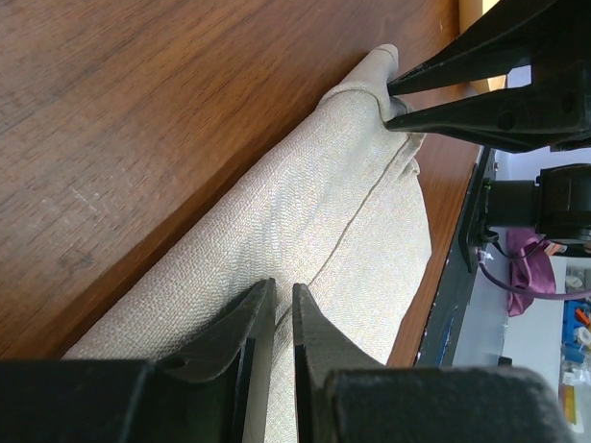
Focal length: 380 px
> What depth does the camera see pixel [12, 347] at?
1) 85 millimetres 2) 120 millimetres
1
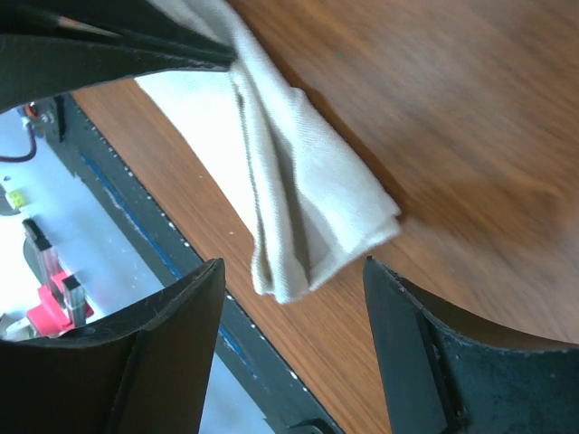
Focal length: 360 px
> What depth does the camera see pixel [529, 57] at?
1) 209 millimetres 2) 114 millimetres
2
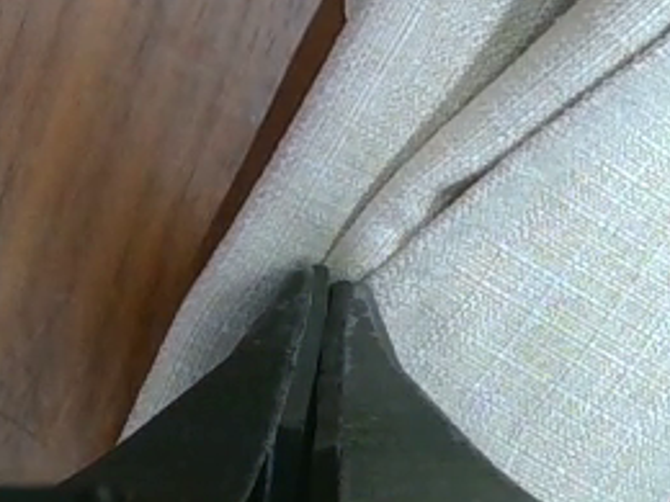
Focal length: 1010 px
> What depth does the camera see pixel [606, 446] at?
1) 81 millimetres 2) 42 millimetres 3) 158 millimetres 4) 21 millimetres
3
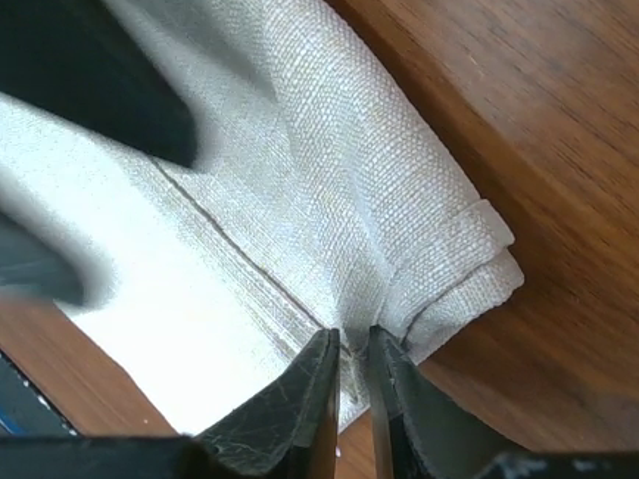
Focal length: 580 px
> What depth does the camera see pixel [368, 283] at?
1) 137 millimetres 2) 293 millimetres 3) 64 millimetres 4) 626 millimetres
1
